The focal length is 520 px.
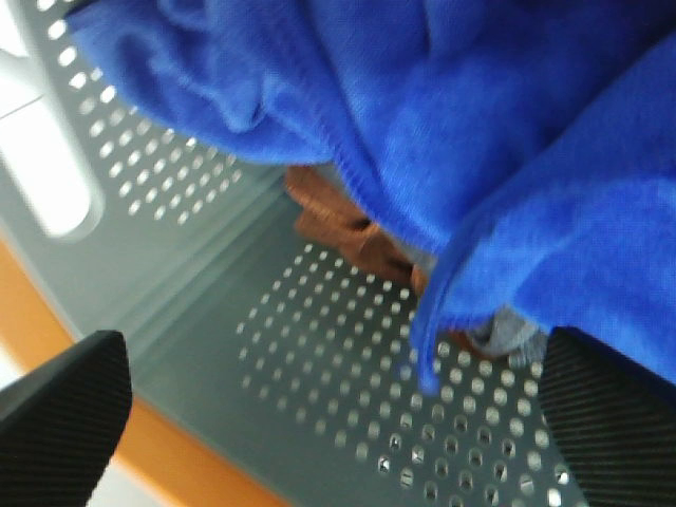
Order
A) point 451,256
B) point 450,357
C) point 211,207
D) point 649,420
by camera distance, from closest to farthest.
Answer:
1. point 649,420
2. point 451,256
3. point 450,357
4. point 211,207

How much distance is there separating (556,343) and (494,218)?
4.4 centimetres

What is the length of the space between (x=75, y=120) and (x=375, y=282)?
164mm

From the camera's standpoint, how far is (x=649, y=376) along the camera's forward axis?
0.310 feet

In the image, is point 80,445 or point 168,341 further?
point 168,341

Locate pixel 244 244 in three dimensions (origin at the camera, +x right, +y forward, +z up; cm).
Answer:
(-5.4, 30.6, -0.8)

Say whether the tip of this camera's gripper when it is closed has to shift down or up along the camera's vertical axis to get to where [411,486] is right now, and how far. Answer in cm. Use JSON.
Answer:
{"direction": "down", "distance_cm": 6.8}

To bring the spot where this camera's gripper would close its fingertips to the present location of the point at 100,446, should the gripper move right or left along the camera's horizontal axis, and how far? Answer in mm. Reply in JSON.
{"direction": "left", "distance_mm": 48}

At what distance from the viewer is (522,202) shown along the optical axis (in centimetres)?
14.5

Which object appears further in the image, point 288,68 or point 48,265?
point 48,265

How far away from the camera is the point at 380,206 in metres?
0.204

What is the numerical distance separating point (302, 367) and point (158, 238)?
0.098m

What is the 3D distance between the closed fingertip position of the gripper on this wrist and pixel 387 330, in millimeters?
144

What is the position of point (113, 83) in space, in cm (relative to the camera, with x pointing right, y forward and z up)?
(-9.2, 21.7, 6.1)

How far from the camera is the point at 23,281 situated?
0.728 ft

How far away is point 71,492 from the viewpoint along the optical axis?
96 mm

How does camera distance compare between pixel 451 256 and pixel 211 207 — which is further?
pixel 211 207

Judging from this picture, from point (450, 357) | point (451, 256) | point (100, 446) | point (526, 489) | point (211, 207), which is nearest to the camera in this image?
point (100, 446)

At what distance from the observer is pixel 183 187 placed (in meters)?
0.274

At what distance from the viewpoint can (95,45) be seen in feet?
0.678

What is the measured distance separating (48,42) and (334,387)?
184 mm

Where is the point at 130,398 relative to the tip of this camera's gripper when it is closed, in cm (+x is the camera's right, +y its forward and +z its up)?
(-4.7, 0.1, -0.7)

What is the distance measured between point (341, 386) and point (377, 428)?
0.085ft

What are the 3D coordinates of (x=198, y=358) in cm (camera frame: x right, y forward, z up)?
(-6.8, 25.9, -6.3)

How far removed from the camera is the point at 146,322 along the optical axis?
0.877 feet

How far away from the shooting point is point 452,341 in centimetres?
25.3

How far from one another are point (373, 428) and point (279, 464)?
1.64 inches
